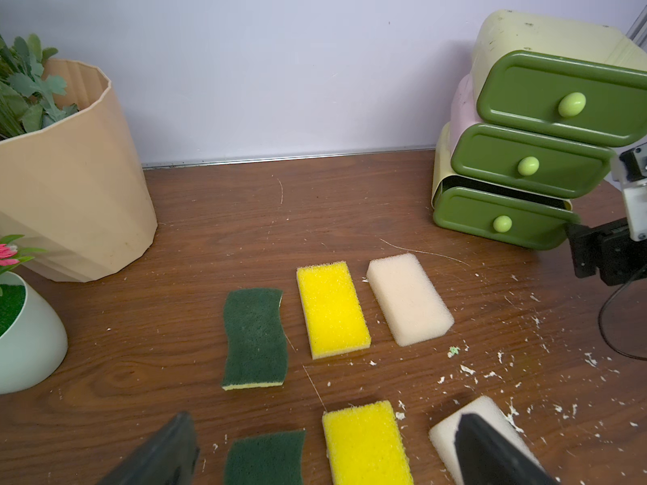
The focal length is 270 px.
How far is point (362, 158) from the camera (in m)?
0.58
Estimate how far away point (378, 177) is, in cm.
54.4
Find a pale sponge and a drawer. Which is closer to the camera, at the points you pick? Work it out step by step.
Pale sponge: pixel (419, 317), depth ~ 33.3 cm
Drawer: pixel (567, 167), depth ~ 37.3 cm
Depths: 33.3 < 37.3
Closer: pale sponge
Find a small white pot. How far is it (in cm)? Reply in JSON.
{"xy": [22, 357], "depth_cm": 24.7}
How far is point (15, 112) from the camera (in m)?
0.26
